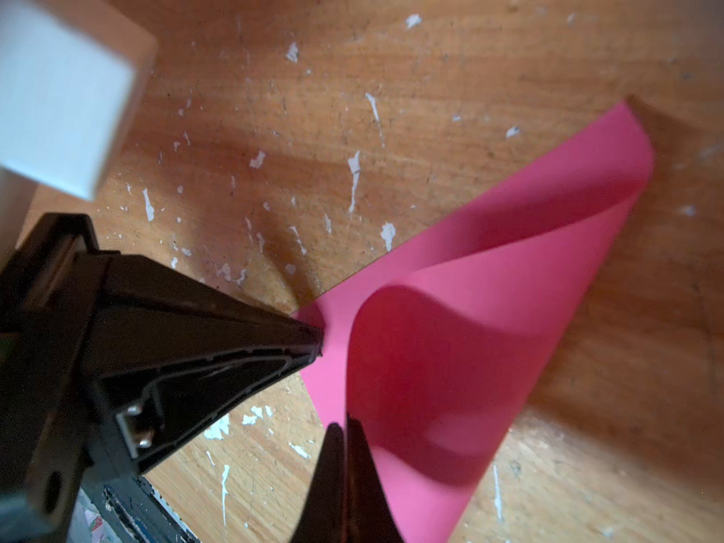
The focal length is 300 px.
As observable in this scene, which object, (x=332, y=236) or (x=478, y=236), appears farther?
(x=332, y=236)

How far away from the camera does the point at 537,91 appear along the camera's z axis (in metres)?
0.088

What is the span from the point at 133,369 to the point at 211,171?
0.108 metres

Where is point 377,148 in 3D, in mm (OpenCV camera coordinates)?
(5, -43, 113)

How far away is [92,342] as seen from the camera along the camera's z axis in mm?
78

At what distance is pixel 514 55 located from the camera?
0.293 ft

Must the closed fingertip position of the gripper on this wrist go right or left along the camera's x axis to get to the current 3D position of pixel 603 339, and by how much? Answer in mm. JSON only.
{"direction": "right", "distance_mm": 74}

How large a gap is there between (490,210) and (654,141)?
40 millimetres

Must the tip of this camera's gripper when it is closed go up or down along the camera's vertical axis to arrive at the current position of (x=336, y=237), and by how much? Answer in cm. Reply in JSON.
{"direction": "up", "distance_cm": 6.2}

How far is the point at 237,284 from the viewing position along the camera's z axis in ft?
0.530

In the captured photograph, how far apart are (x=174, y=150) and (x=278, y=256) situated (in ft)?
0.301

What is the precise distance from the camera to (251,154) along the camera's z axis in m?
0.141

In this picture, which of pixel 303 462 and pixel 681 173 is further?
pixel 303 462

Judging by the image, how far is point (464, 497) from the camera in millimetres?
113

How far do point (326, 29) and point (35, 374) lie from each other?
0.438 ft

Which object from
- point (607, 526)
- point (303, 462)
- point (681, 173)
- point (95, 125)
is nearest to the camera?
point (95, 125)

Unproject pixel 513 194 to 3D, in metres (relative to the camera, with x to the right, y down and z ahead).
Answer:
(0.046, -0.022, 0.095)

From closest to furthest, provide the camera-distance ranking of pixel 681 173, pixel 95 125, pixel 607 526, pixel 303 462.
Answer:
pixel 95 125
pixel 681 173
pixel 607 526
pixel 303 462

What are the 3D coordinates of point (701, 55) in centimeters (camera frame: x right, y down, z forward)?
(7.8, -4.6, 7.4)

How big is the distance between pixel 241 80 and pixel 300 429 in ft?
0.531

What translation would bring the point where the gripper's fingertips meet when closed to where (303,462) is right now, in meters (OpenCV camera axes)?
(-0.026, 0.045, 0.065)

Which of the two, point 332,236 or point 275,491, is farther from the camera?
point 275,491

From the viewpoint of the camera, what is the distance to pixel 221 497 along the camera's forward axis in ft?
0.675

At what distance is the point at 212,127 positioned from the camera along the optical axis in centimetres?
15.0

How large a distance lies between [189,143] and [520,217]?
0.164 meters

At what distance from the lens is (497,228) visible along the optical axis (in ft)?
0.324

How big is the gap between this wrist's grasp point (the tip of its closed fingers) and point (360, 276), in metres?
0.055
